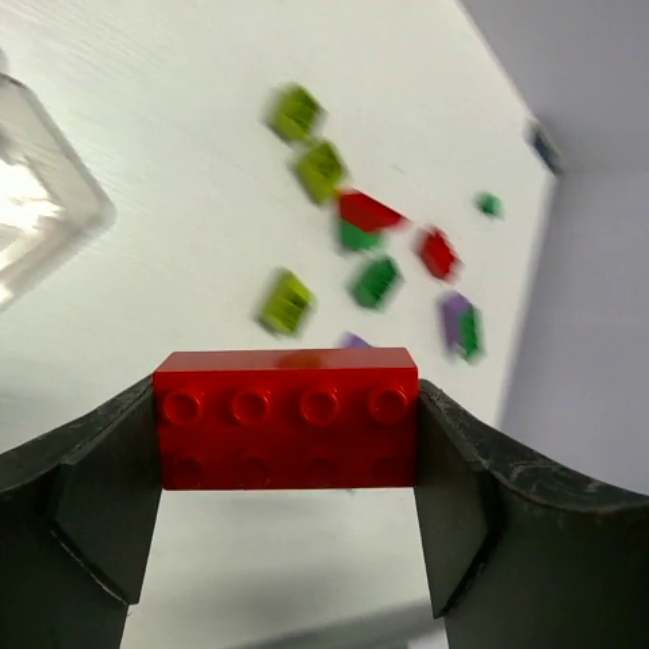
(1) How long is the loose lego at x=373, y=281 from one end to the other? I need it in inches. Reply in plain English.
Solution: The span of the loose lego at x=373, y=281 along its longest direction is 2.1 inches.
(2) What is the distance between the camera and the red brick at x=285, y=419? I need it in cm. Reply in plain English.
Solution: Along the camera's viewing axis, the red brick at x=285, y=419 is 13.3 centimetres out.
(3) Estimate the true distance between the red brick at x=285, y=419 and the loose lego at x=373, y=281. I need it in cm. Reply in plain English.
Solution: A straight line from the red brick at x=285, y=419 to the loose lego at x=373, y=281 would be 39.5 centimetres long.
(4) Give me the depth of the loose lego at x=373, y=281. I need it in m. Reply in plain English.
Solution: From where the picture was taken, the loose lego at x=373, y=281 is about 0.516 metres away.
